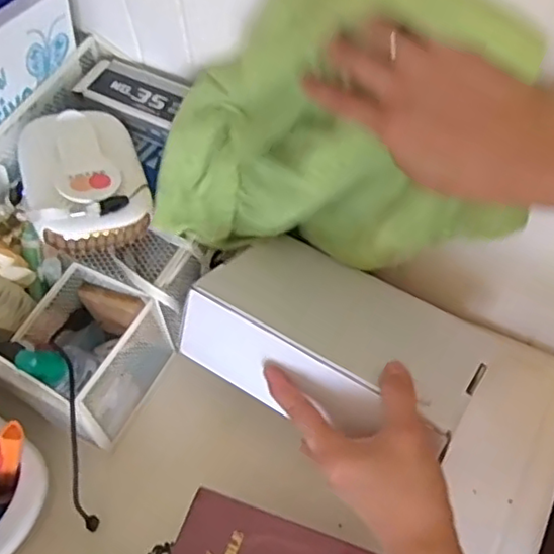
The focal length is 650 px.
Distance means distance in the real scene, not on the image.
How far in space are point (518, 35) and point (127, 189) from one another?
10.17 inches

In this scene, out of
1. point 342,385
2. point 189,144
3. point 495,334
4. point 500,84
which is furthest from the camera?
point 495,334

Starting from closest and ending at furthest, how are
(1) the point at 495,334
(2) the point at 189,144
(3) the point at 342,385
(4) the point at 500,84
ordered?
(4) the point at 500,84
(3) the point at 342,385
(2) the point at 189,144
(1) the point at 495,334

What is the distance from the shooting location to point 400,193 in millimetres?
459

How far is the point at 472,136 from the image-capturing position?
1.130 feet

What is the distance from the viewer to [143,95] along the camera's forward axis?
493 millimetres

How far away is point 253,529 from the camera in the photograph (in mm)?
430

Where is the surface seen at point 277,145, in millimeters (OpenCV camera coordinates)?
(0, -100, 489)

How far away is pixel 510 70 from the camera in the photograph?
1.126ft

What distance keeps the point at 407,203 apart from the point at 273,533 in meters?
0.245

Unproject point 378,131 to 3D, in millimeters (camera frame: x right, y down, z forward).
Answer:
(60, -86, 384)

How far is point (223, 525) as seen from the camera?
0.434 meters

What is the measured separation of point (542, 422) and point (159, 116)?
381 millimetres

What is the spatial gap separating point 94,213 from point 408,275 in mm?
271

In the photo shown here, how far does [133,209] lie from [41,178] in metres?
0.067

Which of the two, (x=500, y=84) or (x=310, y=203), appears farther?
(x=310, y=203)

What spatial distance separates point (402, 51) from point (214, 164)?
0.168 m

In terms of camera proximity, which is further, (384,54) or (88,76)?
(88,76)

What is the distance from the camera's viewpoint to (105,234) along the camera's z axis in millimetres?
433

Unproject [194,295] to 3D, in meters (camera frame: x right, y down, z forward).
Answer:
(-0.059, 0.013, 0.459)

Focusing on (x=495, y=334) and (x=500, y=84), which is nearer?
(x=500, y=84)

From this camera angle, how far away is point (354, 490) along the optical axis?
37.9cm

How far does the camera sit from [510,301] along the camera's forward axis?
1.738 feet
